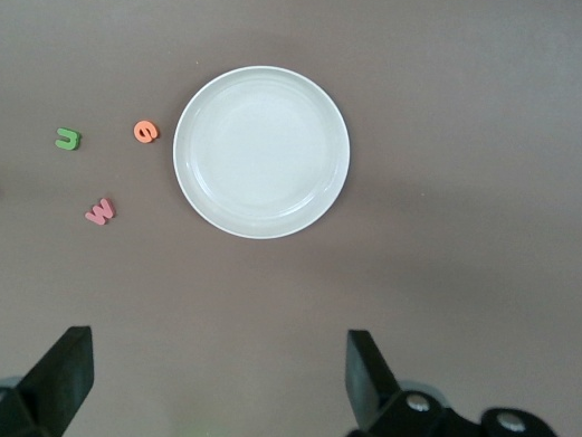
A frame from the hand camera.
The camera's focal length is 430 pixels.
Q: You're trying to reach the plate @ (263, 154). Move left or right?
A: Horizontally, the plate @ (263, 154) is offset from the gripper to the right.
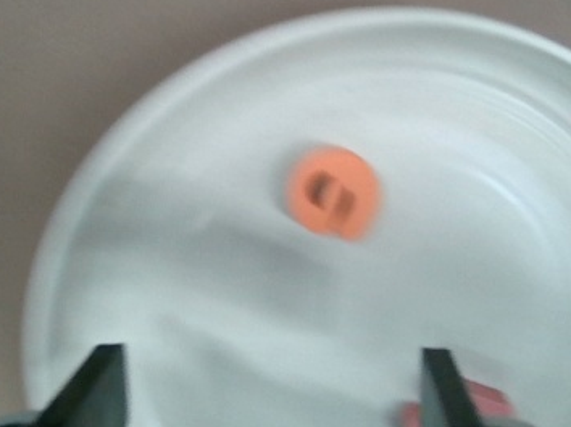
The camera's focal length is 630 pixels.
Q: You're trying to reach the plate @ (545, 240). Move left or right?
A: Horizontally, the plate @ (545, 240) is offset from the gripper to the right.
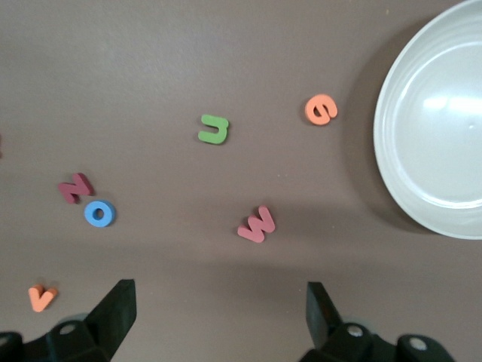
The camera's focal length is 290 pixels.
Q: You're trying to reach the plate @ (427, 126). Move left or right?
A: Horizontally, the plate @ (427, 126) is offset from the gripper to the right.
